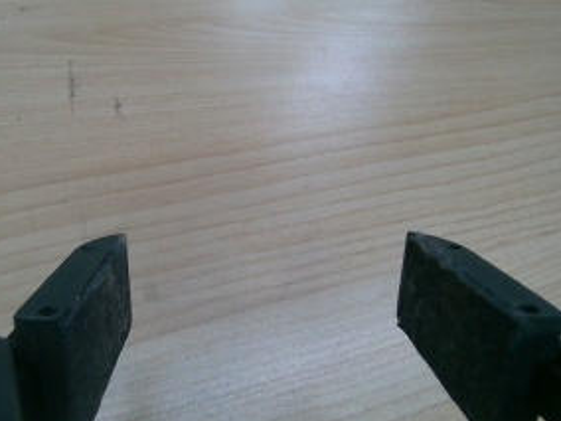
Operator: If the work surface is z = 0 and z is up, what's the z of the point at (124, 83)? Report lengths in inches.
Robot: About 0.0 inches.
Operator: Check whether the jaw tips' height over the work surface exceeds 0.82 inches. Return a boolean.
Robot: True.
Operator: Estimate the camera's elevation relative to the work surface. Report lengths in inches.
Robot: About 5.5 inches.
